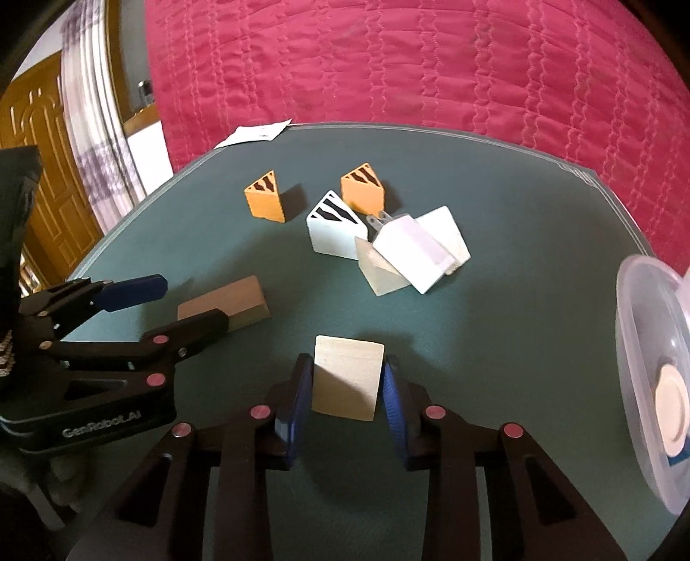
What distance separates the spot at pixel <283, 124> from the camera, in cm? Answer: Roughly 45.4 centimetres.
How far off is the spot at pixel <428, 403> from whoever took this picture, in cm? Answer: Close to 8.3 centimetres.
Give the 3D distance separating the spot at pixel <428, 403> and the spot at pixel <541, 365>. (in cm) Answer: It comes to 9.1 centimetres.
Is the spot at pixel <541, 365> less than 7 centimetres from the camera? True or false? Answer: False
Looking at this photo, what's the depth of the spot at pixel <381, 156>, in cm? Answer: Roughly 30.7 centimetres.
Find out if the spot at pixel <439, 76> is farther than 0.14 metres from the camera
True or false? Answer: True
